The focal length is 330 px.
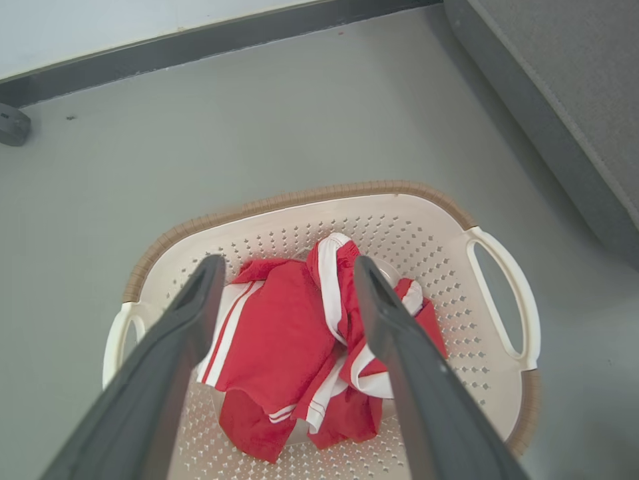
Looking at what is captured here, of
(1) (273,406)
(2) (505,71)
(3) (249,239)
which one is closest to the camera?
(1) (273,406)

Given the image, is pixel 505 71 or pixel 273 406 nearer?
pixel 273 406

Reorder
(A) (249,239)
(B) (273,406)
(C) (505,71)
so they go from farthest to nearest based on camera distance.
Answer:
(C) (505,71) > (A) (249,239) > (B) (273,406)

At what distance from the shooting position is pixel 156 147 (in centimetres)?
43.2

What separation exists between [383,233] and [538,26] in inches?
11.27

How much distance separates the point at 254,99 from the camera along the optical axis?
1.586 feet

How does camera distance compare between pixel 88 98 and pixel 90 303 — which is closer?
pixel 90 303

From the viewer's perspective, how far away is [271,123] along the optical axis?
18.65 inches

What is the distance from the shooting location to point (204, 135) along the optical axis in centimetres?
45.1

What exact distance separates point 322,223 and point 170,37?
399 millimetres

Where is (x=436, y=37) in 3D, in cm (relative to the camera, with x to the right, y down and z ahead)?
(19.7, -34.1, 57.1)

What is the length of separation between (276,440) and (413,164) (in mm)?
394

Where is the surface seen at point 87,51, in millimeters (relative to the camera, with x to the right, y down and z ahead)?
(-342, -282, 446)

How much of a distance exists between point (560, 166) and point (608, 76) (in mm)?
103

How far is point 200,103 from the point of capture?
467 mm

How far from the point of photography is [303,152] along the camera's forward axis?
46.6cm

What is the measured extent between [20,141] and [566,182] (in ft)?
2.315

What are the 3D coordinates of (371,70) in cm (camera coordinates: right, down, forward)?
(8.3, -27.0, 53.3)

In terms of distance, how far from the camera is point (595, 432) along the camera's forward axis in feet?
1.239

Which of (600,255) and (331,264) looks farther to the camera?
(600,255)

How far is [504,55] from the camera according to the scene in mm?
422

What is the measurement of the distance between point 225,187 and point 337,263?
0.686 feet

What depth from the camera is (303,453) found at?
30.1 cm
